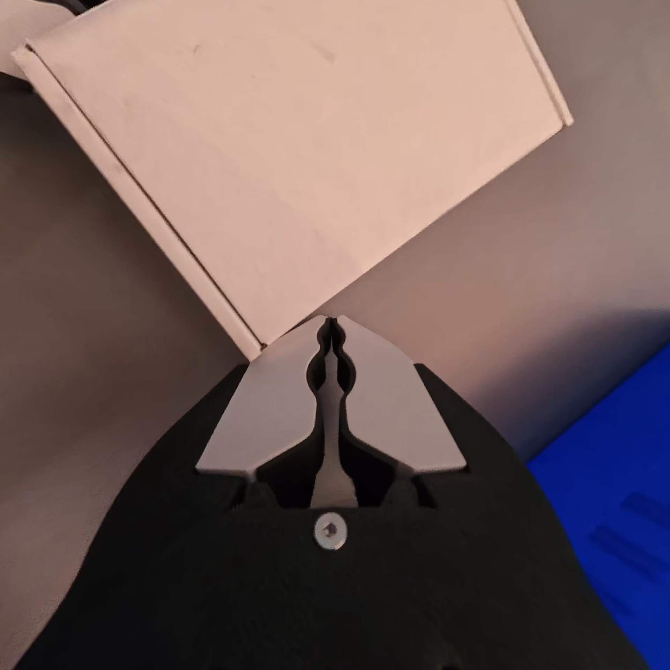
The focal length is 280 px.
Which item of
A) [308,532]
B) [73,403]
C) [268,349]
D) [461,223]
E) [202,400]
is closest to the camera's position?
[308,532]

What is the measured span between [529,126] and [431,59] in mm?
46

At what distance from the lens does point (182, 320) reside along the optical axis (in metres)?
0.134

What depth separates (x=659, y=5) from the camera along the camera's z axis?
0.186m

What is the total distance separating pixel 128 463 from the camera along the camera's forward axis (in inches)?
5.18

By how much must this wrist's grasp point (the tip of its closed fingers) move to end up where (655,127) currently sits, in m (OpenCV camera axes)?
(0.218, -0.133, 0.045)

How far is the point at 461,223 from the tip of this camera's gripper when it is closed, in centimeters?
9.6

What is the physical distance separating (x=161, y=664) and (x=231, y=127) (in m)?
0.118

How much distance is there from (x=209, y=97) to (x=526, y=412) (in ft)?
0.722

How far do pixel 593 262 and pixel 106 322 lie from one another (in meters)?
0.281

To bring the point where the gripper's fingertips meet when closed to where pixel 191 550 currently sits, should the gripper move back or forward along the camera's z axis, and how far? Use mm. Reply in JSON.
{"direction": "back", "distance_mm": 98}

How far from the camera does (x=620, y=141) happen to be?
0.184 metres

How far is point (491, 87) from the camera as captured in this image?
10.5cm

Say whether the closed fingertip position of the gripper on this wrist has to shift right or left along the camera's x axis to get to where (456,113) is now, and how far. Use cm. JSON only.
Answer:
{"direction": "right", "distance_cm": 4.6}

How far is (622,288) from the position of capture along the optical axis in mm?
190

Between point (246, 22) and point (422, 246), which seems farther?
point (422, 246)

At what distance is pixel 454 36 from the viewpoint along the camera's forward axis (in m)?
0.099

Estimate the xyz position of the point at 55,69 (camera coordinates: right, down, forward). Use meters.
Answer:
(-0.076, -0.072, 0.076)

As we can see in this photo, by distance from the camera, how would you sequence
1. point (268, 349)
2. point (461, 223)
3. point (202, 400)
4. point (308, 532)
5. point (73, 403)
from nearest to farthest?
point (308, 532), point (202, 400), point (268, 349), point (73, 403), point (461, 223)

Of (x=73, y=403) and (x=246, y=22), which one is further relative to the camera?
(x=73, y=403)

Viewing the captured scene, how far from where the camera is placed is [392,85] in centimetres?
9.5

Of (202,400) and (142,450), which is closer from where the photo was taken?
(202,400)

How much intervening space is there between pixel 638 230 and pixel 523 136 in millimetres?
155

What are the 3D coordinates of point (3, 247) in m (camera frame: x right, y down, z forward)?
(-0.140, -0.037, 0.119)

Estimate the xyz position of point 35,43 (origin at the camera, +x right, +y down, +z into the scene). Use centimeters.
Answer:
(-8.0, -7.8, 7.5)

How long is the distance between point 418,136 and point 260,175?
2.24 inches

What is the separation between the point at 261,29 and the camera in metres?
0.085
